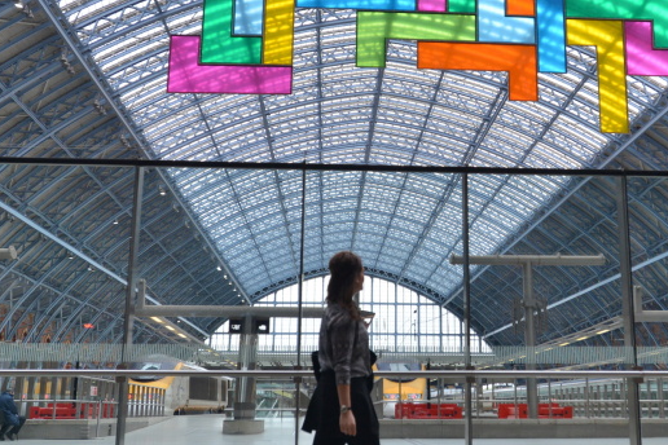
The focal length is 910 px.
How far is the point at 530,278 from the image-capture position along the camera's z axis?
785 centimetres

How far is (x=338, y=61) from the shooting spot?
116 feet

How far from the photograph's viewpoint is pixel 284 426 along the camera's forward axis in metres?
7.57

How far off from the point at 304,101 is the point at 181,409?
32.5 metres

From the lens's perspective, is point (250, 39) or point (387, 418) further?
point (250, 39)

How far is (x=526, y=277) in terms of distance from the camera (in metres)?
7.85

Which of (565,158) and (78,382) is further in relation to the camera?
(565,158)

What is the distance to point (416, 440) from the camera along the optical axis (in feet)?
25.7

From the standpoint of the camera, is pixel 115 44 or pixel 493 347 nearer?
pixel 493 347

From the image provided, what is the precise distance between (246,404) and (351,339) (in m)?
2.68

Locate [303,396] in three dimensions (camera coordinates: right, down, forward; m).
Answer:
(-0.23, 1.43, 7.68)

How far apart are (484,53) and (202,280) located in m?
4.25

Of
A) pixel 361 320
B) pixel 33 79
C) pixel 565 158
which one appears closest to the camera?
pixel 361 320

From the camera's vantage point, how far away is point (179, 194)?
31.0ft

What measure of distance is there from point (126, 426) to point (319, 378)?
2.64 meters

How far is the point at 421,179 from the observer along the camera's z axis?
854 cm

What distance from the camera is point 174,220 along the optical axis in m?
9.05

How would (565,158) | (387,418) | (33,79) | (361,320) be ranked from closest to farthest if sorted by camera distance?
(361,320)
(387,418)
(33,79)
(565,158)

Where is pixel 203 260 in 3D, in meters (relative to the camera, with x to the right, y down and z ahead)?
(-1.13, 0.33, 8.28)

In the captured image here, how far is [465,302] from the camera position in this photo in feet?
25.8

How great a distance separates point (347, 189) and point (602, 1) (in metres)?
4.25

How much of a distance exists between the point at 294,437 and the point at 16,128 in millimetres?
28697

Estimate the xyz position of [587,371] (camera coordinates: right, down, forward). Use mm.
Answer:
(2103, 1248, 7435)
